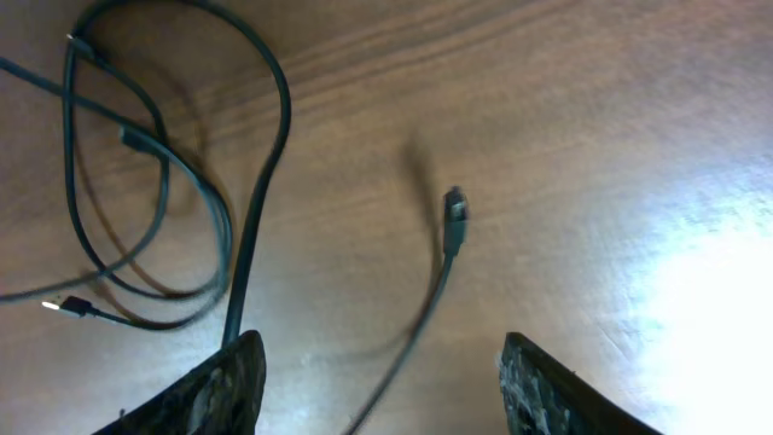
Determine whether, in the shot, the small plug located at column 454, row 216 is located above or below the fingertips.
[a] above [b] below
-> [a] above
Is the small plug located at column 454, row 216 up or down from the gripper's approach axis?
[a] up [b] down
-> [b] down
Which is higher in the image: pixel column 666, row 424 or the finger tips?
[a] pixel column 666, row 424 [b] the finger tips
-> [b] the finger tips
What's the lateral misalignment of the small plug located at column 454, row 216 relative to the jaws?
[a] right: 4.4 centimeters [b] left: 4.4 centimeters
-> [a] right: 4.4 centimeters
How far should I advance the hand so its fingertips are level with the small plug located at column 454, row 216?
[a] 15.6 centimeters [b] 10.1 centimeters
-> [a] 15.6 centimeters
